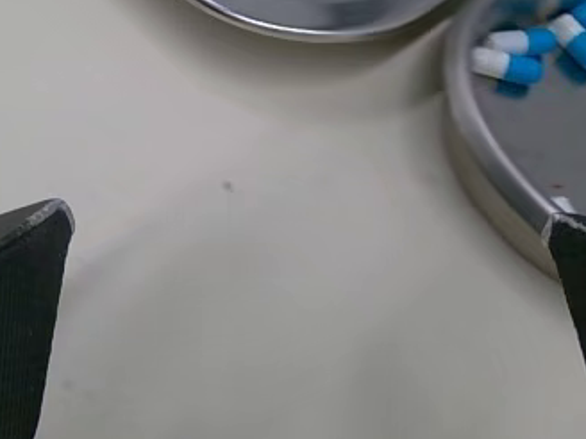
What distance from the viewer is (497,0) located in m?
0.186

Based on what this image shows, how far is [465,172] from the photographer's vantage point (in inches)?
6.93

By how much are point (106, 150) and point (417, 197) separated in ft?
0.260

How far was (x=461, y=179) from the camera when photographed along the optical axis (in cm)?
18.3

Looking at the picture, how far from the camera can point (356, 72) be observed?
0.194 meters

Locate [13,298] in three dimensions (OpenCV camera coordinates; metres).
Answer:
(-0.032, 0.009, 0.078)

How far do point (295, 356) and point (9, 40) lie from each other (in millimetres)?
112

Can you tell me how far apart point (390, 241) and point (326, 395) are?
0.042 meters

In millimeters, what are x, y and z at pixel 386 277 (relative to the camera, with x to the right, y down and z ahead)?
(22, 14, 168)

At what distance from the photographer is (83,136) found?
17.0 centimetres

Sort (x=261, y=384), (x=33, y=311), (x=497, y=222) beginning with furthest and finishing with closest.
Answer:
(x=497, y=222), (x=261, y=384), (x=33, y=311)

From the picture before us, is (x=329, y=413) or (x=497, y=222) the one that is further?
(x=497, y=222)

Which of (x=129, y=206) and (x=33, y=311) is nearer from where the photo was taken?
(x=33, y=311)

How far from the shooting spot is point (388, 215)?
0.176 metres

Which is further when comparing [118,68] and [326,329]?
[118,68]

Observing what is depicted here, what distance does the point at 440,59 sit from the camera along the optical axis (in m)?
0.200

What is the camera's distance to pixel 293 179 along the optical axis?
175 millimetres

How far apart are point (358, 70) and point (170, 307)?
0.282 feet

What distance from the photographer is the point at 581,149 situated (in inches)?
7.72

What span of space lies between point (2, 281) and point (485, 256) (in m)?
0.128

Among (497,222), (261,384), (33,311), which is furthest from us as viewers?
(497,222)

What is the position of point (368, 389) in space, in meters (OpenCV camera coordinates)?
(0.016, 0.037, 0.155)

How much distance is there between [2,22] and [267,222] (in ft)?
0.300
